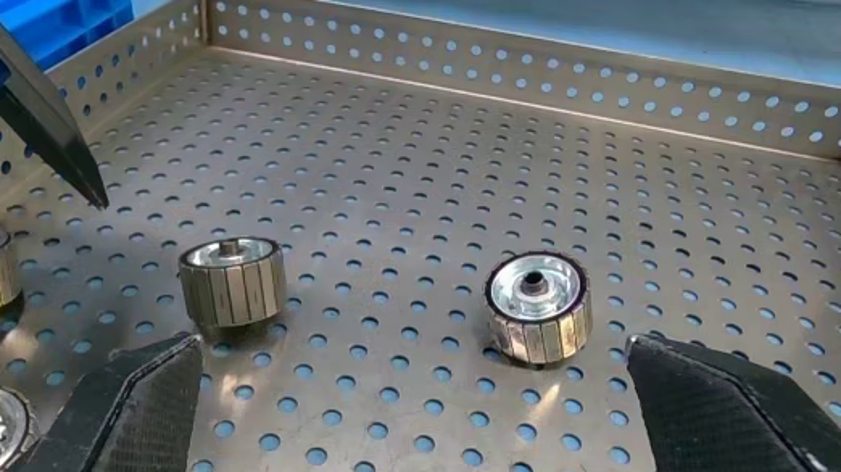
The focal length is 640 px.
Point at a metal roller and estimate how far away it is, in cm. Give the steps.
Location: (236, 284)
Edges: (183, 288), (284, 276)
Span in the image = √((284 - 183)² + (288 - 276)²) = 102 px
Actual span ≈ 3.5 cm
Depth = focal length × actual span / span in the image = 640 × 3.5 / 102 = 22.0 cm
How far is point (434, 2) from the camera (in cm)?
49.5
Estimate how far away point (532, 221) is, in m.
0.288
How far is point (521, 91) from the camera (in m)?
0.381
